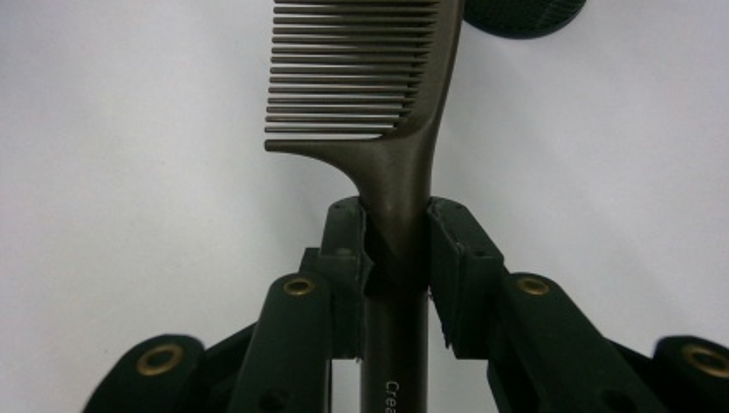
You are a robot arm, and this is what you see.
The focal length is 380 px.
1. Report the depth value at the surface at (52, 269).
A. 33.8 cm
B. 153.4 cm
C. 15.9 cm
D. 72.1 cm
C. 15.9 cm
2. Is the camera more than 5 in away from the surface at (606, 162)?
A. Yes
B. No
A. Yes
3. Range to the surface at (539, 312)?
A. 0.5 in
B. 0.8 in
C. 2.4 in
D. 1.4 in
C. 2.4 in
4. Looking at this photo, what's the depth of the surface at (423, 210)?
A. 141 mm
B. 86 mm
B. 86 mm
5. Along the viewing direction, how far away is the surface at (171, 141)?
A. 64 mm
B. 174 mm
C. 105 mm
B. 174 mm
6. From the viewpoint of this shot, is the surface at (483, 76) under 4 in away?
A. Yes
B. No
B. No
